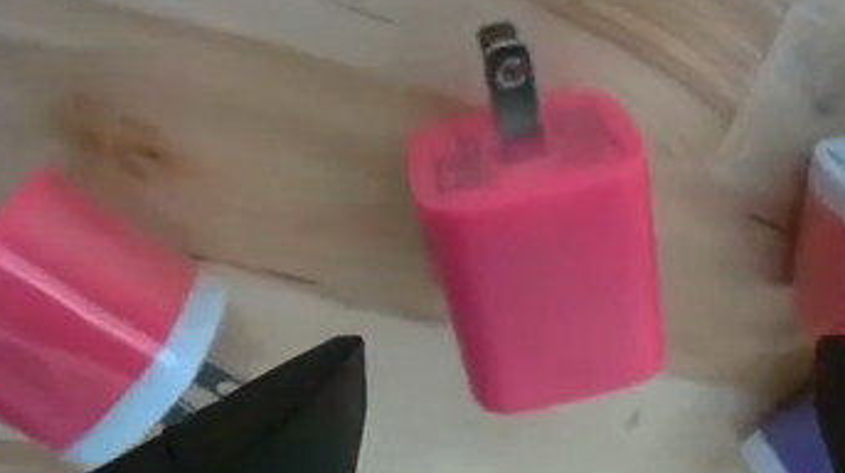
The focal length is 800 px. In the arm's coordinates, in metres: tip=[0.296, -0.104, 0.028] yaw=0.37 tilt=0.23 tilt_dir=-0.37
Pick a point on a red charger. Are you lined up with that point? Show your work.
Red charger: pixel (538, 257)
Where the gripper would land: (585, 332)
Error right in the picture ~ -0.008 m
Error up in the picture ~ 0.014 m
Picture right, in the arm's axes = (cos(yaw), sin(yaw)) = (cos(0.37), sin(0.37)) = (0.932, 0.362)
Picture up, in the arm's axes = (-sin(yaw), cos(yaw)) = (-0.362, 0.932)
Move = error right * picture right + error up * picture up = -0.008 * (0.932, 0.362) + 0.014 * (-0.362, 0.932) = (-0.013, 0.010) m
Goal = tip + move = (0.296, -0.104) + (-0.013, 0.010) = (0.283, -0.094) m
Distance to move = sqrt((-0.013)**2 + 0.010**2) = 0.016 m
Lined up (within 0.02 m)? 0.016 < 0.02, so yes
